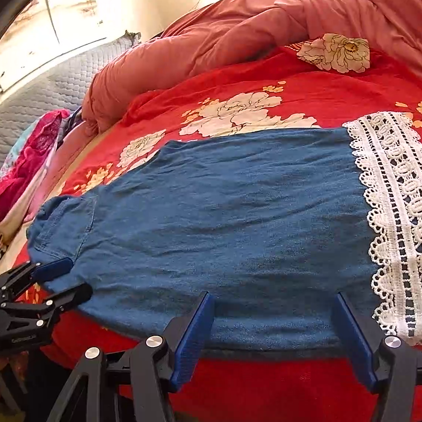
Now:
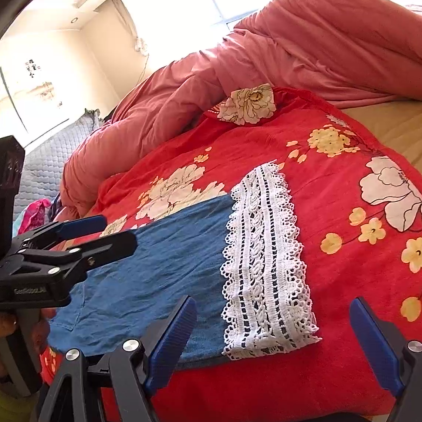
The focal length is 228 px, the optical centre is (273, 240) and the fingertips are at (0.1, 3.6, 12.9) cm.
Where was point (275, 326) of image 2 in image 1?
out of view
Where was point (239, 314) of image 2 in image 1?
[399, 288]
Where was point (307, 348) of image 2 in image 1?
out of view
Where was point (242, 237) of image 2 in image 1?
[385, 183]
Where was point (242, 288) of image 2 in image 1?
[404, 252]
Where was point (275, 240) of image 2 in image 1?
out of view
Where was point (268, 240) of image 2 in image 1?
out of view
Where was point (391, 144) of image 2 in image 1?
out of view
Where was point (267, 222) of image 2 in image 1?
[421, 176]
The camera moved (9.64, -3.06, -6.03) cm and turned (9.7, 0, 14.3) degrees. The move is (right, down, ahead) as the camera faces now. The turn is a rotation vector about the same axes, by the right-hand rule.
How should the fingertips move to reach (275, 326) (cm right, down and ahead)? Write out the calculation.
Match in image 1: out of view, so can't triangulate
Estimated depth ~ 13.2 cm
Right of the camera ~ 0.1 cm
Down from the camera ~ 5.3 cm
From the fingertips = (right, down, depth) - fingertips = (0.1, 5.3, 13.2) - (0.1, 3.6, 12.9) = (0.0, 1.7, 0.3) cm
Between the fingers? maybe
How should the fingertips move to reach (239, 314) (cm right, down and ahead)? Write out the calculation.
Match in image 1: (399, 288)
Lens distortion: too large to triangulate
Estimated depth ~ 15.7 cm
Right of the camera ~ -2.4 cm
Down from the camera ~ 5.3 cm
From the fingertips = (right, down, depth) - fingertips = (-2.4, 5.3, 15.7) - (0.1, 3.6, 12.9) = (-2.5, 1.7, 2.8) cm
Between the fingers? no
